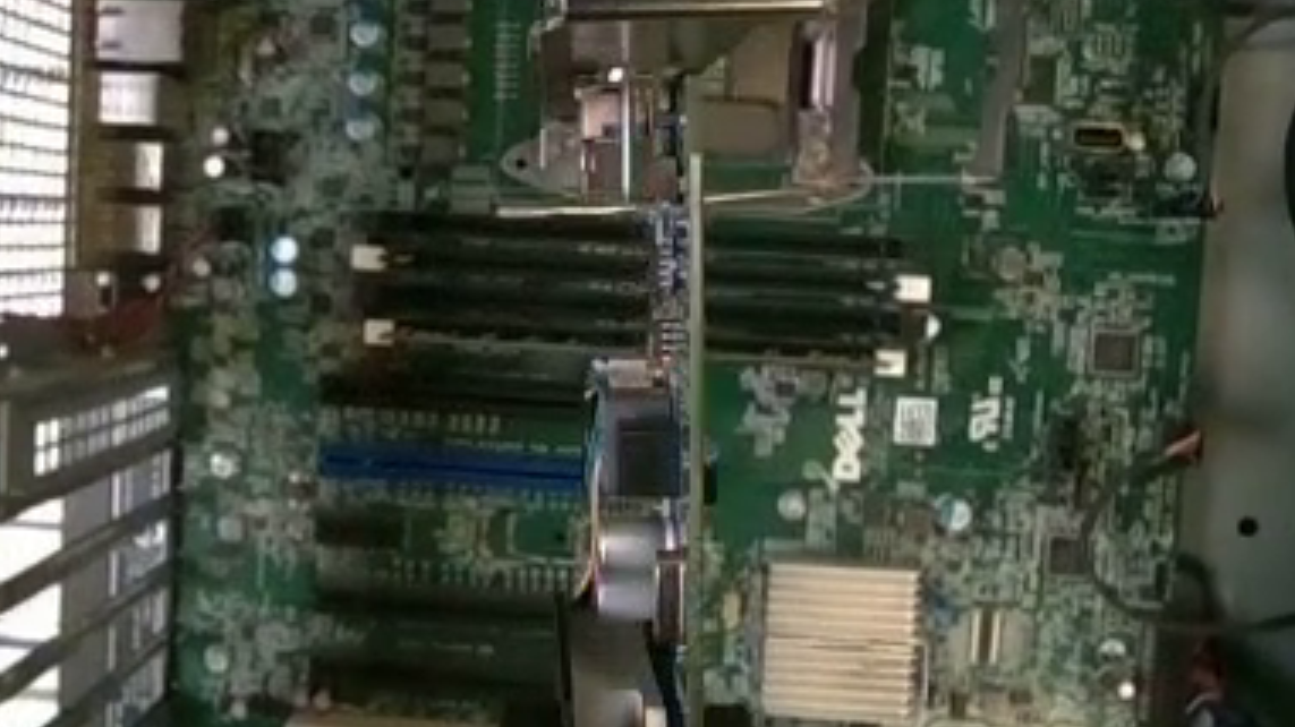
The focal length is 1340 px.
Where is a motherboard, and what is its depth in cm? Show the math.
Position in the image: (749, 371)
Edge pixels: (159, 290), (1195, 311)
Apparent span = √((1195 - 159)² + (311 - 290)²) = 1036 px
Real span ≈ 28.8 cm
Distance from the camera = focal length × real span / apparent span = 1340 × 28.8 / 1036 = 37.3 cm
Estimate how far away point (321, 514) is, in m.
0.391
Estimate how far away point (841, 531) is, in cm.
37.7
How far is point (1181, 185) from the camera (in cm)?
35.9
